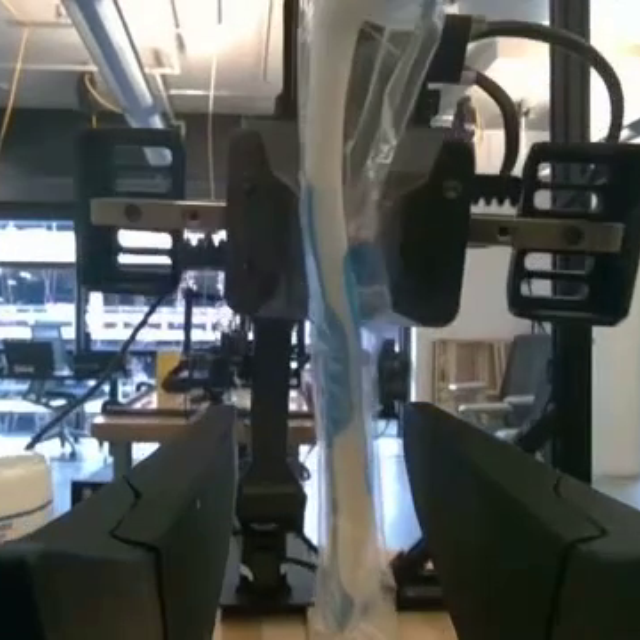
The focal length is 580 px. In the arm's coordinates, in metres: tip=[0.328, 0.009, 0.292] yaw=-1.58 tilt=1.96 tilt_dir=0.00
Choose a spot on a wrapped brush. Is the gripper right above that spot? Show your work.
Wrapped brush: at (342, 358)
Where the gripper would land: (328, 425)
Gap right in the picture ≈ 0.002 m
Gap up in the picture ≈ -0.002 m
Picture right, in the arm's axes = (cos(yaw), sin(yaw)) = (cos(-1.58), sin(-1.58)) = (-0.009, -1.000)
Picture up, in the arm's axes = (-sin(yaw), cos(yaw)) = (1.000, -0.009)
Move = gap right × picture right + gap up × picture up = 0.002 × (-0.009, -1.000) + (-0.002) × (1.000, -0.009) = (-0.002, -0.002) m
Target = tip + move = (0.328, 0.009) + (-0.002, -0.002) = (0.326, 0.007) m
Distance to move = √((-0.002)² + (-0.002)²) = 0.003 m
Lined up (within 0.02 m)? 0.003 < 0.02, so yes
